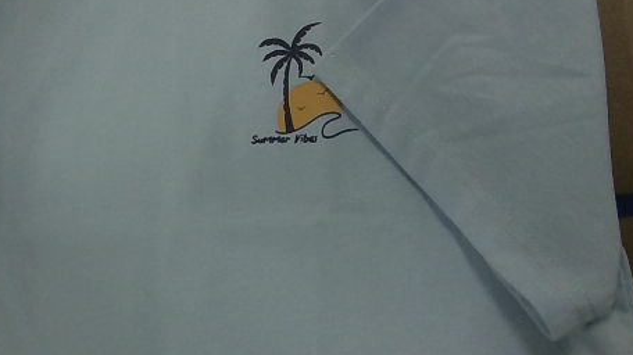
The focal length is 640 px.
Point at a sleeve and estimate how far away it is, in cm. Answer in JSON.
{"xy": [469, 71], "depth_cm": 31.6}
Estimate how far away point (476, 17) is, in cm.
32.2
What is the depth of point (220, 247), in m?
0.36
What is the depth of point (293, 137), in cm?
35.4
